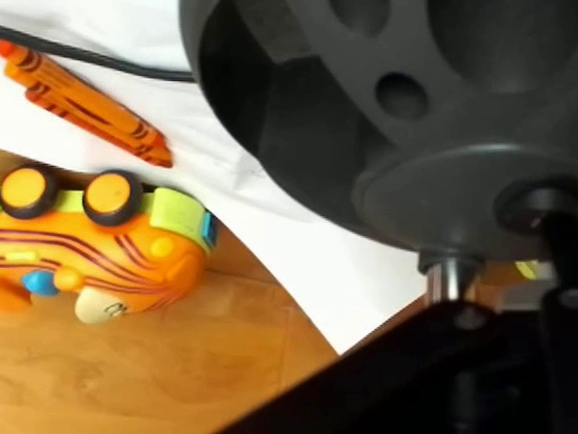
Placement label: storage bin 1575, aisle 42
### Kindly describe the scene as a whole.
An orange toy vehicle with dark-rimmed wheels lies on its side on a wooden surface, beside white sheet-like material on which orange crayons rest. A black cable runs across the white material near the top left. A large dark grey object with round openings occupies the upper right, and a blurred black part is visible at the lower right.

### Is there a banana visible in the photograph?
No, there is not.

### Find the distance between the point at (543, 202) and the camera. [centimeters] No need to be exact. Return JSON.
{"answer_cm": 16}

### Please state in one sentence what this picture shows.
The picture shows an orange toy vehicle and orange crayons near white paper on a wooden surface, with a large dark grey object partly covering the view.

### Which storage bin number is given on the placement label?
1575

